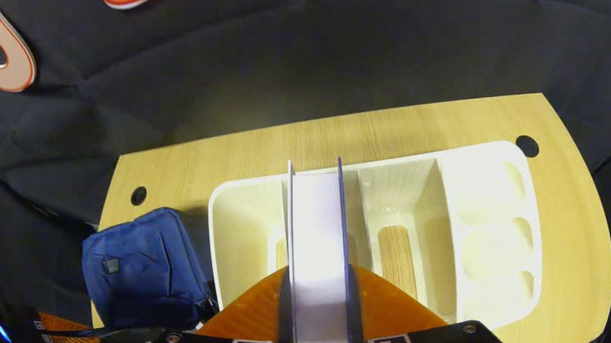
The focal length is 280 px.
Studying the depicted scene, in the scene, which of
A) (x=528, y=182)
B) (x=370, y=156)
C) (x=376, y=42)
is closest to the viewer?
(x=528, y=182)

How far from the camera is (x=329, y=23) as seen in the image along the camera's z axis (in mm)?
261

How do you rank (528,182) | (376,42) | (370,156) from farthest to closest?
1. (370,156)
2. (376,42)
3. (528,182)

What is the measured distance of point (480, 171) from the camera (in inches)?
9.12

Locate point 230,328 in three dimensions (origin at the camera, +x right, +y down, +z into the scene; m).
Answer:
(-0.029, 0.070, 0.086)

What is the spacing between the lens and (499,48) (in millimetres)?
287

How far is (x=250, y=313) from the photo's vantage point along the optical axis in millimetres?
99

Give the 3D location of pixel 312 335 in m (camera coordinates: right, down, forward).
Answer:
(0.003, 0.097, 0.116)

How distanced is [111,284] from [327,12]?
1.782 feet

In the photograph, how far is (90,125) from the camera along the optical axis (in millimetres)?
380

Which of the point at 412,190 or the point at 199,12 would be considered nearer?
the point at 199,12

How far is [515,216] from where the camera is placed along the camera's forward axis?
0.692 ft

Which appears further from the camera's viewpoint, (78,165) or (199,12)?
(78,165)

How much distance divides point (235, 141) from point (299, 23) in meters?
0.335

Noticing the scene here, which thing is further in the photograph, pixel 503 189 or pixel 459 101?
pixel 459 101

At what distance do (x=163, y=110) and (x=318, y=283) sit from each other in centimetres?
41.5

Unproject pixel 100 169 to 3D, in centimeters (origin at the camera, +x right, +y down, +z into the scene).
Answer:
(-49.6, 0.3, 51.3)

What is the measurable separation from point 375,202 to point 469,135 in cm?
25.8

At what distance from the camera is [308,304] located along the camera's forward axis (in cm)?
12.5

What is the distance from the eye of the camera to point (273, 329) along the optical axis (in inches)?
3.44

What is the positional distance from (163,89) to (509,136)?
0.611 meters

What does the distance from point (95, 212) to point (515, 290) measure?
1.036 metres

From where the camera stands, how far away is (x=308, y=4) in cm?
23.2
